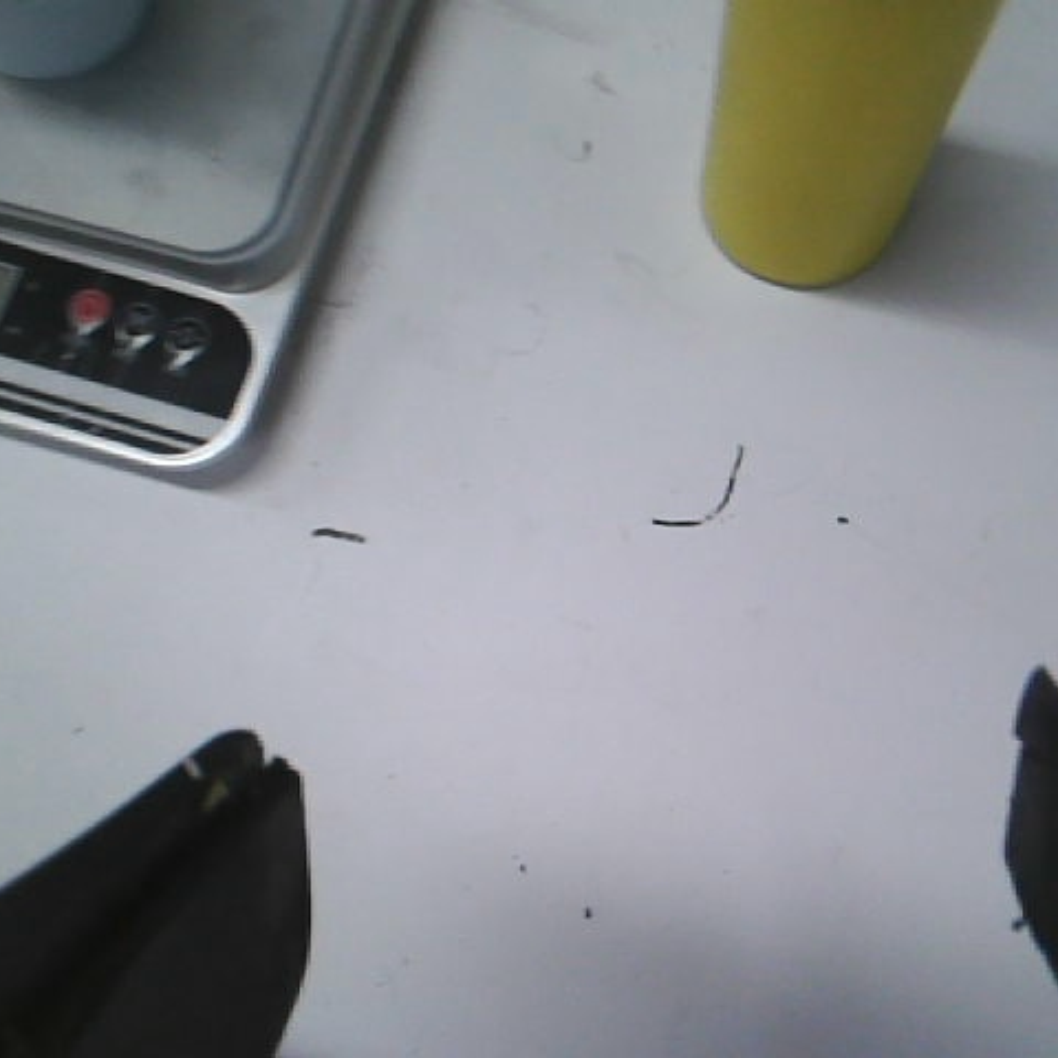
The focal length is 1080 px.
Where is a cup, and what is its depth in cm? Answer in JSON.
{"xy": [838, 89], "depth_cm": 25.1}
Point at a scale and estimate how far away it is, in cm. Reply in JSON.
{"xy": [133, 214], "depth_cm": 30.4}
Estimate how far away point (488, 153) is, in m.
0.354
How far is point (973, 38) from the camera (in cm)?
24.2
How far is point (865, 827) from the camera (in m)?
0.298
